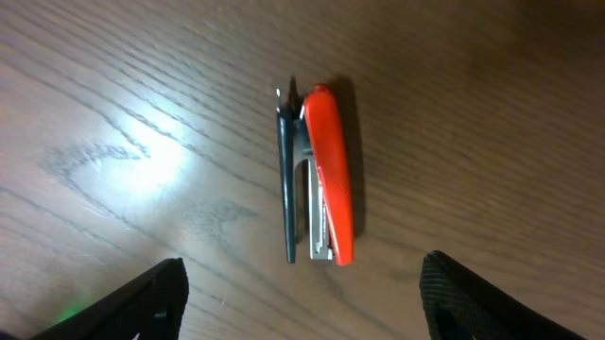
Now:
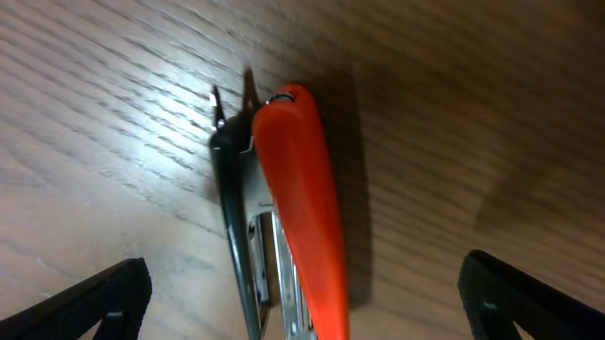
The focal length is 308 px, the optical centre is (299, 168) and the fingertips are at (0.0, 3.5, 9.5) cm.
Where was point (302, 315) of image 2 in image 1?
[323, 233]
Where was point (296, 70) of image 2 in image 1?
[321, 78]
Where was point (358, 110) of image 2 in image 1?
[356, 101]
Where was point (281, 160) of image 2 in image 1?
[319, 122]
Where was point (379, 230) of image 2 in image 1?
[369, 177]
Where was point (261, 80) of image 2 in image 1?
[300, 84]
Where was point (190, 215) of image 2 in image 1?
[244, 175]
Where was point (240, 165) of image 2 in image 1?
[293, 129]
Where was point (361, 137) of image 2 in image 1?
[358, 117]
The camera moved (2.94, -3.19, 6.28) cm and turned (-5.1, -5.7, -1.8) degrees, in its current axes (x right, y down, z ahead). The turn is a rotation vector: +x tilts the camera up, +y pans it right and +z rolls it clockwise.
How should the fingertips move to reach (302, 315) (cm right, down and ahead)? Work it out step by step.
Same point in image 1: (323, 233)
Lens distortion: small
With the camera's turn undone = (323, 233) rotated by (5.1, 5.7, 1.8) degrees = (352, 207)
Disparity in y = 207 - 315 = -108 px
Pixels from centre = 207 - 168 = 39 px
Depth = (focal length * move down - pixels from centre * move ahead) / disparity = (308 * (-3.19) - 39 * 6.28) / (-108) = (-982.52 - 244.92) / (-108) = -1227.44 / (-108) = 11.4 cm
Right of the camera = (x - centre x) * depth / focal length = (302 - 299) * 11.4 / 308 = 0.1 cm
Down from the camera = (y - centre y) * depth / focal length = (315 - 168) * 11.4 / 308 = 5.4 cm
Offset = (right, down, depth) - fingertips = (0.1, 5.4, 11.4) - (0.0, 3.5, 9.5) = (0.1, 1.9, 1.9) cm
Would closing now pinch that exact spot? no
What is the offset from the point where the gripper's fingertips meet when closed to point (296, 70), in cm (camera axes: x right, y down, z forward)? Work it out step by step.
Same point in image 1: (321, 78)
Lens distortion: small
With the camera's turn undone = (321, 78) rotated by (5.1, 5.7, 1.8) degrees = (357, 47)
Disparity in x = 357 - 296 = 61 px
Pixels from centre = 357 - 299 = 58 px
Depth = (focal length * move right - pixels from centre * move ahead) / disparity = (308 * 2.94 - 58 * 6.28) / 61 = (905.52 - 364.24) / 61 = 541.28 / 61 = 8.9 cm
Right of the camera = (x - centre x) * depth / focal length = (296 - 299) * 8.9 / 308 = -0.1 cm
Down from the camera = (y - centre y) * depth / focal length = (70 - 168) * 8.9 / 308 = -2.8 cm
Offset = (right, down, depth) - fingertips = (-0.1, -2.8, 8.9) - (0.0, 3.5, 9.5) = (-0.1, -6.3, -0.6) cm
Would closing now pinch that exact spot? no
